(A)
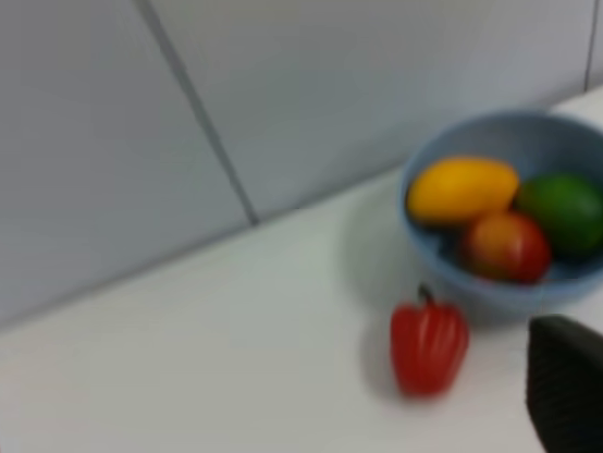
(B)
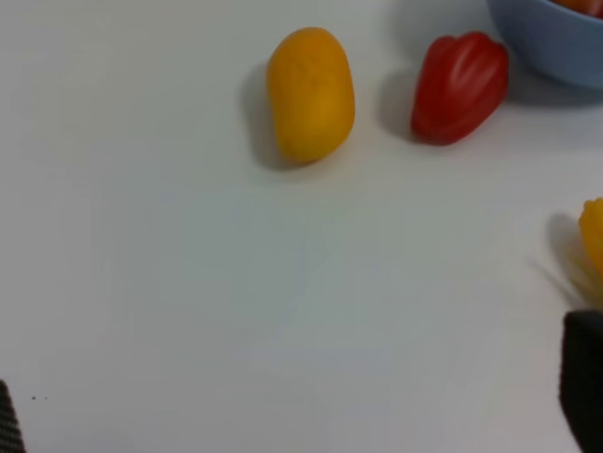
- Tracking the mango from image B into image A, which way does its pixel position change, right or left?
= right
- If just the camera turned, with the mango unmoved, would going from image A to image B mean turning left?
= no
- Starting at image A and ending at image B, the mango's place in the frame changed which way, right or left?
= left
